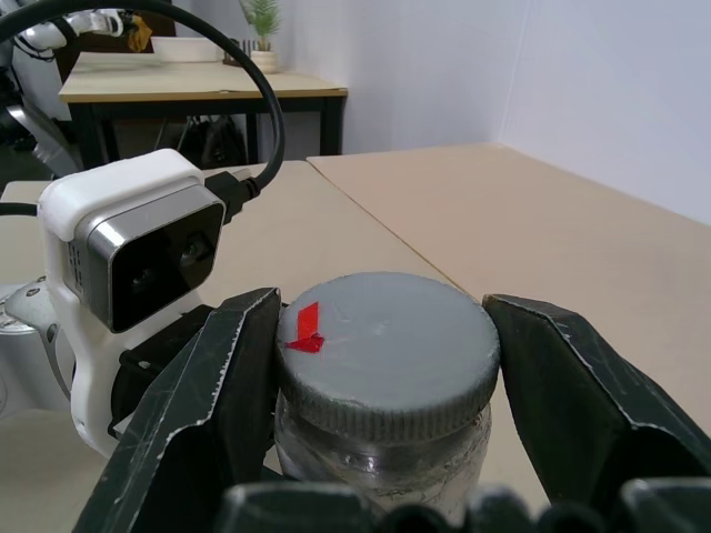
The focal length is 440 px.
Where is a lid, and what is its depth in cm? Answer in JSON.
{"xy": [403, 369], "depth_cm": 8.2}
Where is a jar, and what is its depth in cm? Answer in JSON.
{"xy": [383, 413], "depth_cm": 7.4}
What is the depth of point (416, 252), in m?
0.460
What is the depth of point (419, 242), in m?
0.471
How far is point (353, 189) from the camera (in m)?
0.600
